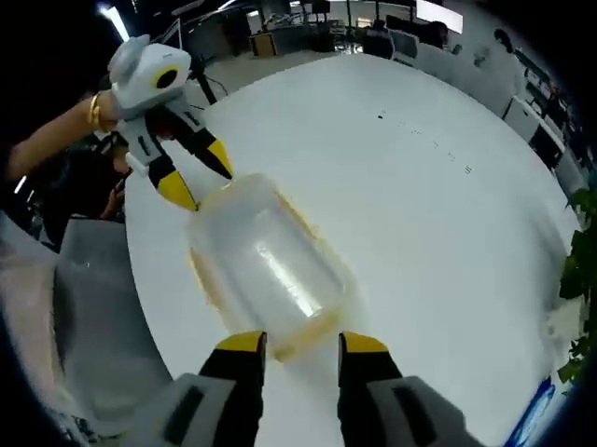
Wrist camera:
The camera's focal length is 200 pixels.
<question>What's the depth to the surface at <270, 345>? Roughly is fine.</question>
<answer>Approximately 0.20 m.</answer>
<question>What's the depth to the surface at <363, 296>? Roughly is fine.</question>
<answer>Approximately 0.21 m.</answer>
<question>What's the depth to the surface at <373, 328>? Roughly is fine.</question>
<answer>Approximately 0.19 m.</answer>
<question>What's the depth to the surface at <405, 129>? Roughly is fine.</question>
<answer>Approximately 0.31 m.</answer>
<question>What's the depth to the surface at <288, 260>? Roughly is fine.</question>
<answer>Approximately 0.24 m.</answer>
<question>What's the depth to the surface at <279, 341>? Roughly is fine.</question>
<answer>Approximately 0.20 m.</answer>
